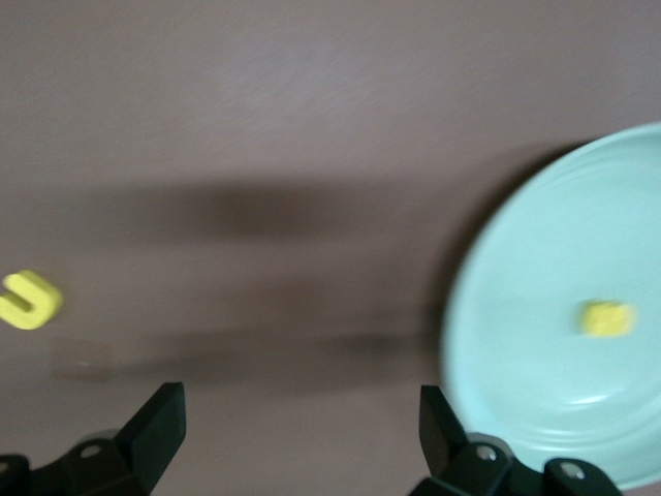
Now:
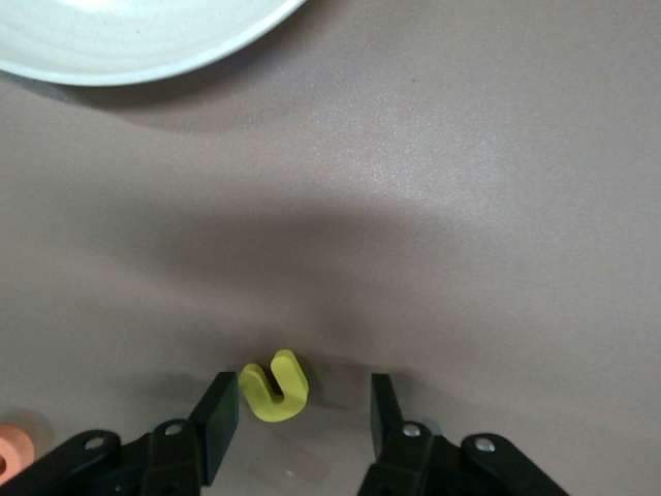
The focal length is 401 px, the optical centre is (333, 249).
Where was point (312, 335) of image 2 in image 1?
[40, 253]
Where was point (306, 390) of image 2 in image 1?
[49, 296]
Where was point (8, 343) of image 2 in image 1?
out of view
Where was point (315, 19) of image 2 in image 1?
out of view
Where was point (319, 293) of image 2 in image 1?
[26, 218]
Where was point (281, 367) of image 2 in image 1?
[20, 284]
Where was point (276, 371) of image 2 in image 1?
[15, 288]
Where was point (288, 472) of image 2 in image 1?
[85, 367]
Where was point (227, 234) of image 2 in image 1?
out of view
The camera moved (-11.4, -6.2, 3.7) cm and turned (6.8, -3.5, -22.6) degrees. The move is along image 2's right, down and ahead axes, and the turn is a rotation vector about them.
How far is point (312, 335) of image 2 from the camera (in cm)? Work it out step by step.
Same point in image 1: (40, 253)
Lens distortion: small
Corrected for the turn = (40, 253) rotated by (-6.8, 3.5, 22.6) degrees = (88, 195)
Shift in x = 88 - 312 = -224 px
Pixels from centre = 88 - 333 = -245 px
Depth = (focal length × move right - pixels from centre × move ahead) / shift = (401 × (-11.4) - (-245) × 3.7) / (-224) = (-4571.4 - (-906.5)) / (-224) = -3664.9 / (-224) = 16.4 cm
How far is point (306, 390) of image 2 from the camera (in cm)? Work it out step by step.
Same point in image 1: (49, 296)
Lens distortion: small
Corrected for the turn = (49, 296) rotated by (-6.8, 3.5, 22.6) degrees = (77, 236)
Shift in x = 77 - 306 = -229 px
Pixels from centre = 77 - 333 = -256 px
Depth = (focal length × move right - pixels from centre × move ahead) / shift = (401 × (-11.4) - (-256) × 3.7) / (-229) = (-4571.4 - (-947.2)) / (-229) = -3624.2 / (-229) = 15.8 cm
